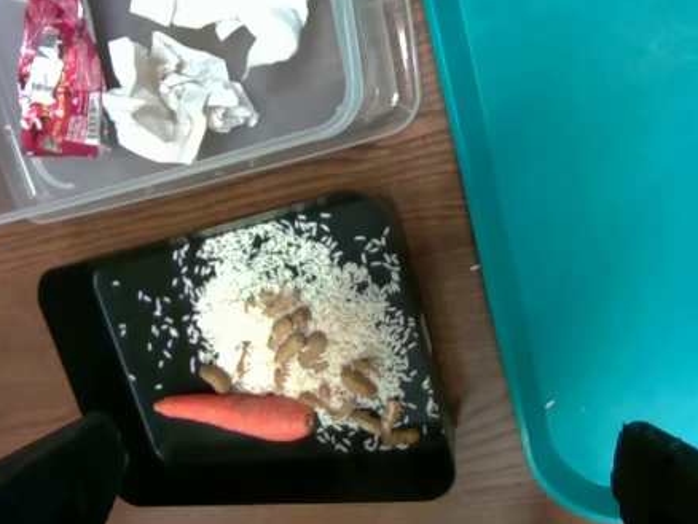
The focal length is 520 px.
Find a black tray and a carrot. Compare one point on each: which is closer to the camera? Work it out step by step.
Black tray: pixel (199, 464), depth ≈ 40.4 cm
Carrot: pixel (274, 418), depth ≈ 34.5 cm
Depths: 34.5 < 40.4
Closer: carrot
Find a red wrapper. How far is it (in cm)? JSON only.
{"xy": [61, 86], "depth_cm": 33.0}
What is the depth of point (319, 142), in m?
0.309
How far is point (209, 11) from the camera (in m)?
0.283
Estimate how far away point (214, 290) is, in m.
0.358
